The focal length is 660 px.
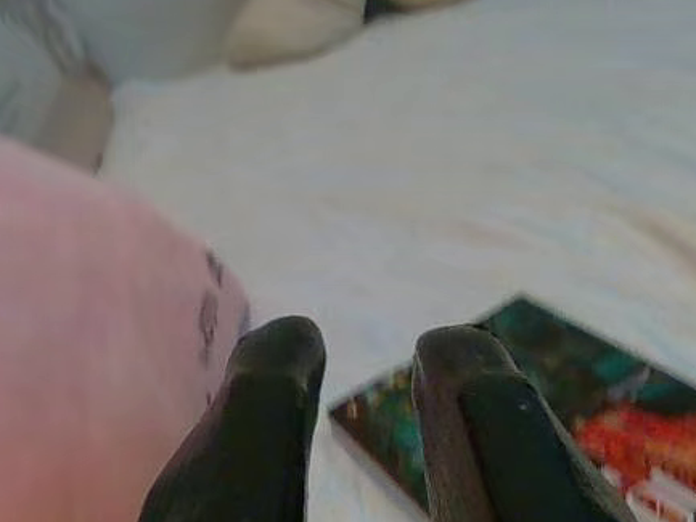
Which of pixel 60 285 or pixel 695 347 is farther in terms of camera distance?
pixel 695 347

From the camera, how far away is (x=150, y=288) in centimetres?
32.8

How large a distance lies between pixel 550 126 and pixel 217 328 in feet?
1.35

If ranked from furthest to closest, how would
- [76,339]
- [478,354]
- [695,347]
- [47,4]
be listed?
1. [47,4]
2. [695,347]
3. [76,339]
4. [478,354]

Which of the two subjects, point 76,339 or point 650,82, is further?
point 650,82

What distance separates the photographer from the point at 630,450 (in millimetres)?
296

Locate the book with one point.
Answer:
(598, 458)

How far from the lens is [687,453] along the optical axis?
29.0cm

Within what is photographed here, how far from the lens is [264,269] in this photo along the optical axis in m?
0.53

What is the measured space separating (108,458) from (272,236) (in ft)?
1.15

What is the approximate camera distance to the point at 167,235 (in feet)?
1.25

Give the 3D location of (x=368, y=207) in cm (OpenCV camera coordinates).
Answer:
(1.7, -4.6, 57.3)

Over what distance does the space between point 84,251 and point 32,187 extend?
56 millimetres

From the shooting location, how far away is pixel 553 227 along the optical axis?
1.574 ft

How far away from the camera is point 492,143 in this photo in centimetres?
62.6

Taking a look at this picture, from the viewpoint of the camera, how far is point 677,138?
551mm

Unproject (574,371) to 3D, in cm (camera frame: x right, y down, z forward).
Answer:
(11.8, 5.8, 34.4)

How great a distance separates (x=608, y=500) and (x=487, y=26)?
96.2 cm
